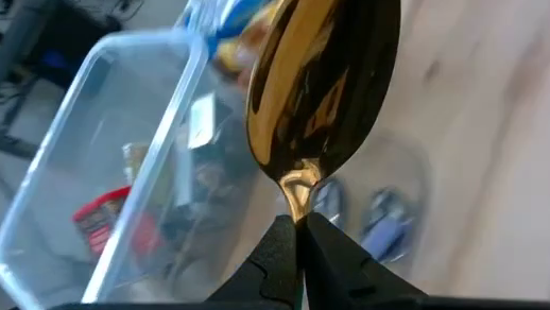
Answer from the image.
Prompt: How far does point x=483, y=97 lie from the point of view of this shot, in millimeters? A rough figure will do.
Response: 292 mm

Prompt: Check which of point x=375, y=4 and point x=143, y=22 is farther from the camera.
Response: Point x=143, y=22

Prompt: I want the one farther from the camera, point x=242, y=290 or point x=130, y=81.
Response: Point x=130, y=81

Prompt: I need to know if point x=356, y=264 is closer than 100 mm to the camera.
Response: Yes

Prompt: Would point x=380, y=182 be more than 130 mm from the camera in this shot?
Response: Yes

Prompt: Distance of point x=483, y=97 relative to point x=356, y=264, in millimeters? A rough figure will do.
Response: 279 mm

